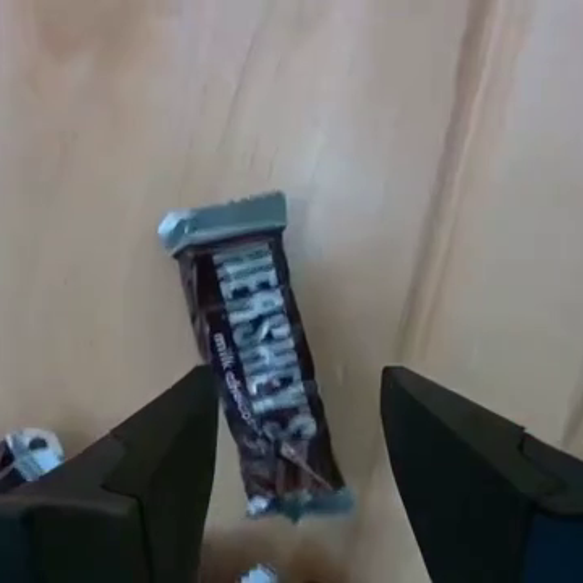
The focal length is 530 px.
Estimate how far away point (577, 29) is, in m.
0.139
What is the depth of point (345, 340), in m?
0.143
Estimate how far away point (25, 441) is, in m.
0.130
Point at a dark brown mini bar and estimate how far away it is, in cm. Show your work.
Location: (258, 365)
Opposite edges: (219, 204), (287, 516)
Apparent size = sqrt((287 - 219)^2 + (516 - 204)^2) = 319 px
Actual size: about 8.1 cm
Depth = focal length * actual size / apparent size = 530 * 8.1 / 319 = 13.5 cm
